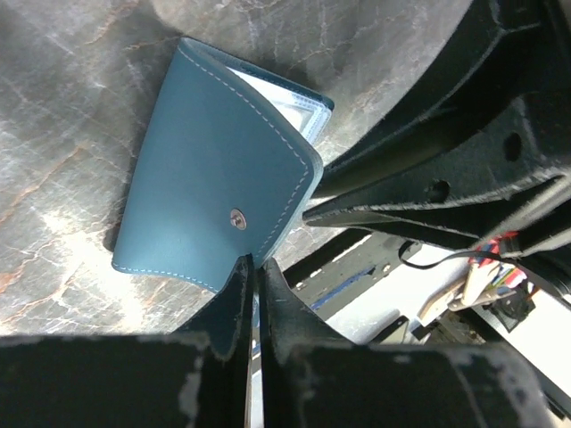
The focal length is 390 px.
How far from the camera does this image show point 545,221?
5.86 inches

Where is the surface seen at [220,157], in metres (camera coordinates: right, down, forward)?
(-0.022, -0.019, 0.127)

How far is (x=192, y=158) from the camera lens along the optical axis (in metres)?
0.14

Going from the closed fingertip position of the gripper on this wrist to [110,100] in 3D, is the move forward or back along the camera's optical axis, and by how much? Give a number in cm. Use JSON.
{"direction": "back", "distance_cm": 1.9}

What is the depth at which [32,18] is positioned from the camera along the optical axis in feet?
0.34

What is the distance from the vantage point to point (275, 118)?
0.365ft

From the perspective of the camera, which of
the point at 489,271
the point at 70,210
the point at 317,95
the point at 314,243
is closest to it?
the point at 70,210

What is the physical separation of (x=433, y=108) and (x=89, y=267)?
159 mm

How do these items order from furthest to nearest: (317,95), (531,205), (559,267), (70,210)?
(559,267) > (317,95) > (70,210) > (531,205)

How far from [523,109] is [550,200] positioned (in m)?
0.04

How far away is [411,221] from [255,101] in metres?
0.10

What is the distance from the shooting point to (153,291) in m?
0.21

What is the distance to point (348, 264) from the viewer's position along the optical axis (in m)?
0.36

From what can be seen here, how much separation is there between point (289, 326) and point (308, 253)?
0.22m

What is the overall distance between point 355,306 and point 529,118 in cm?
38.1

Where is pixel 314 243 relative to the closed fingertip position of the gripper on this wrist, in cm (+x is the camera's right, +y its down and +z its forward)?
(3.2, 0.4, 14.6)

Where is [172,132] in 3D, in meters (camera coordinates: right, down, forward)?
(-0.041, -0.029, 0.136)

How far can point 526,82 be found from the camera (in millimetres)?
120

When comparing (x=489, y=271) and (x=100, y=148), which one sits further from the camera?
(x=489, y=271)

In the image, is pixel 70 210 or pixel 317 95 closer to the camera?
pixel 70 210

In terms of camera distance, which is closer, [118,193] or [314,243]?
[118,193]

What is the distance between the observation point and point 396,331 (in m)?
0.62

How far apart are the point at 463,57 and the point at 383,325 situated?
538 mm

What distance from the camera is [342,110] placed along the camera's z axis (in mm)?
211

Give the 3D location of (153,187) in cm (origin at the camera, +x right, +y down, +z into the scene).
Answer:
(-5.2, -1.0, 15.0)

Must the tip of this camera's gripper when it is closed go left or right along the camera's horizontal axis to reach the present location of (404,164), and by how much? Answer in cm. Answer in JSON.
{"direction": "right", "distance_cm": 5.9}

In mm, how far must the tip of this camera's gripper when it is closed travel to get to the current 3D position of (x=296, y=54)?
91
